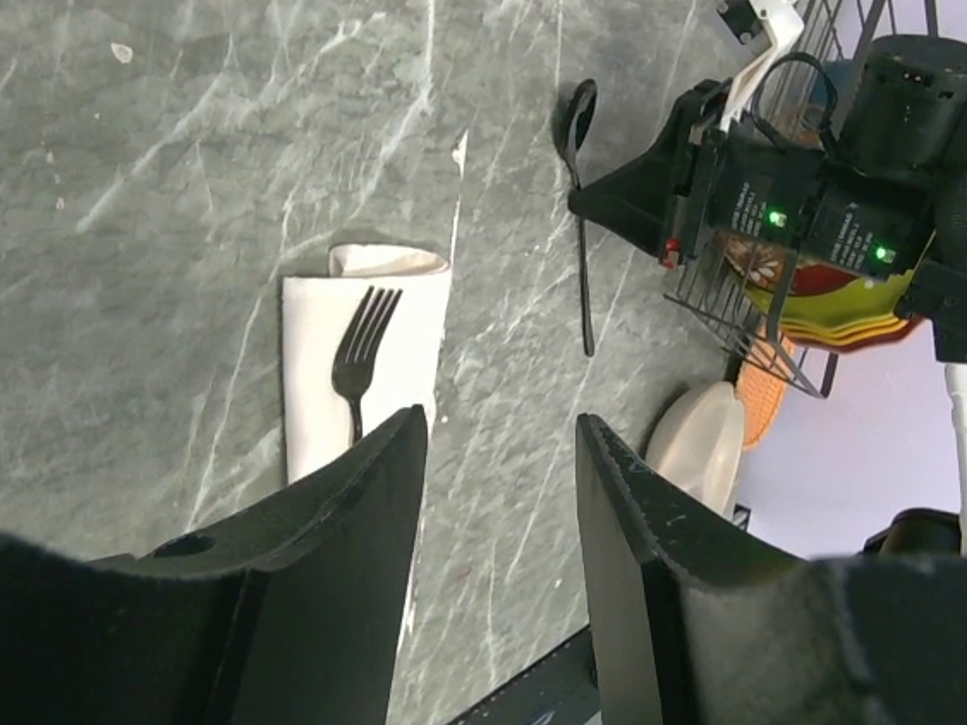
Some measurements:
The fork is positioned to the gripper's left.
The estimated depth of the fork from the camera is 13.4 inches.
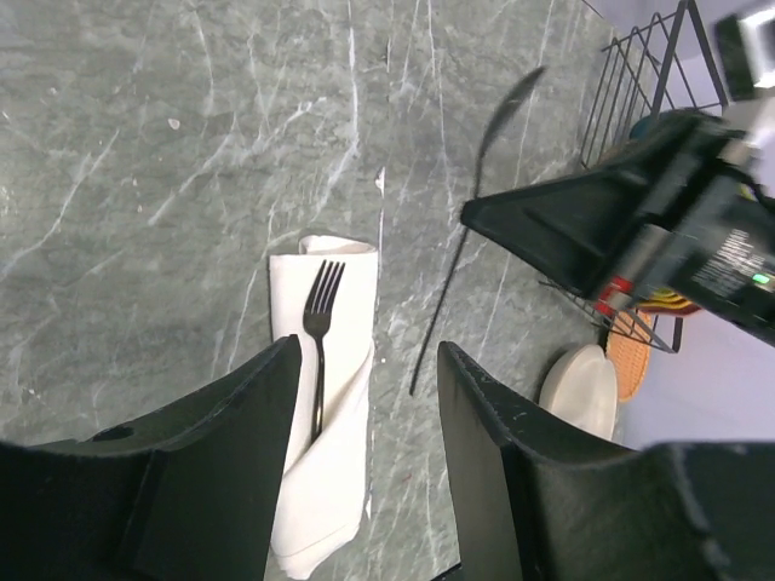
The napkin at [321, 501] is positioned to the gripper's left.
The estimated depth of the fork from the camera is 14.6 inches.
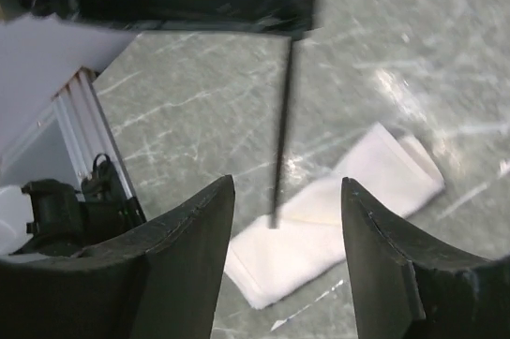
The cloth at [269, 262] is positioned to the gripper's left.
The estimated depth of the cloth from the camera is 16.3 inches.
